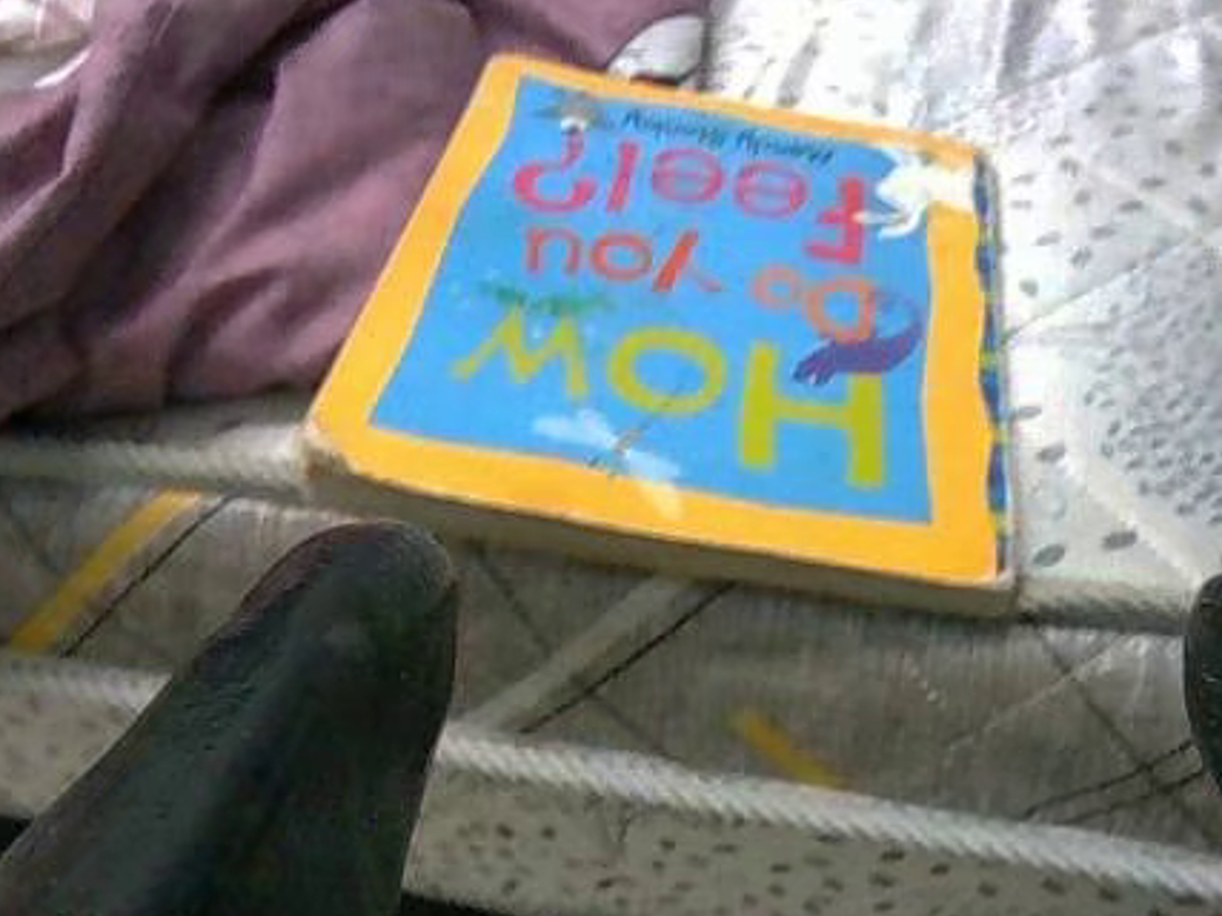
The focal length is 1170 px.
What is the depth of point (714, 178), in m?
0.35
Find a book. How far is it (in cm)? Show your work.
Location: (688, 324)
Endpoints: (384, 270), (1003, 385)
Size in the image = √((1003 − 384)² + (385 − 270)²) = 630 px
Real size ≈ 16.6 cm
Distance from the camera = focal length × real size / size in the image = 1170 × 16.6 / 630 = 30.8 cm
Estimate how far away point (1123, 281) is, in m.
0.35
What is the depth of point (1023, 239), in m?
0.36
